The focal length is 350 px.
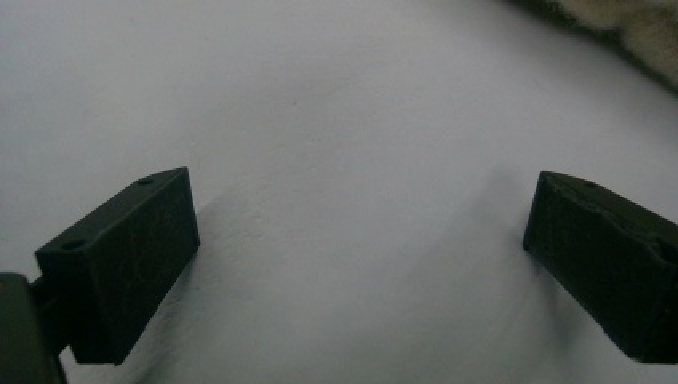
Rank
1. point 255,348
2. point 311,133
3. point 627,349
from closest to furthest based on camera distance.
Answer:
point 627,349, point 255,348, point 311,133

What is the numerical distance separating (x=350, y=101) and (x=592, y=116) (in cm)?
8.4

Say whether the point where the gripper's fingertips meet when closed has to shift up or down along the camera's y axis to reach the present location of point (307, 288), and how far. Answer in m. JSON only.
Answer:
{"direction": "down", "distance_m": 0.024}

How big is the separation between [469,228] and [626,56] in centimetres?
9.8

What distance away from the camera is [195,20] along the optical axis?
13.3 centimetres

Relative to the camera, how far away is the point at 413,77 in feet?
0.407

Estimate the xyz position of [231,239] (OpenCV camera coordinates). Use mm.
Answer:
(-31, 13, 99)

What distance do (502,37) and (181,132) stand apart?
0.123 metres

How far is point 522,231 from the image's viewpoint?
10.2 cm

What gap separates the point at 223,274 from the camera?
9.5cm

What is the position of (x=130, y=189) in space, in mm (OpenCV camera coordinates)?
(-45, -1, 74)

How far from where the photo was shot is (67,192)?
103mm

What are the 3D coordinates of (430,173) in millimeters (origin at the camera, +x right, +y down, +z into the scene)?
(29, -6, 109)

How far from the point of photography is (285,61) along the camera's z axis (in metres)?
0.126

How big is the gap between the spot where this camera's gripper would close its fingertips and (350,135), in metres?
0.022

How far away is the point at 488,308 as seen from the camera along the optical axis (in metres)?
0.093

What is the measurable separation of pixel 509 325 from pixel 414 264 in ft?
0.094

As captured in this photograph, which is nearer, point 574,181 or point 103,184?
point 574,181

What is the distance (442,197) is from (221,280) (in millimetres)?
68

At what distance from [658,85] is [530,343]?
0.108m

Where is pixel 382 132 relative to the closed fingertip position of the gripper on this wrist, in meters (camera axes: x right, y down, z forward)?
(0.005, -0.022, 0.003)

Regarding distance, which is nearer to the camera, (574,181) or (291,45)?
(574,181)

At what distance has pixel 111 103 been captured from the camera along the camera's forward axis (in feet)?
0.382

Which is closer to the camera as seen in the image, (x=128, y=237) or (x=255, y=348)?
(x=128, y=237)

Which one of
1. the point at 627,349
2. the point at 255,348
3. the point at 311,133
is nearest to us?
the point at 627,349

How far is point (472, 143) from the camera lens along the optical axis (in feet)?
0.373

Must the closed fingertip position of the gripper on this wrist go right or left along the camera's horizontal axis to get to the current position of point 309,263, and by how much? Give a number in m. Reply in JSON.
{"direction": "left", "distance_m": 0.018}
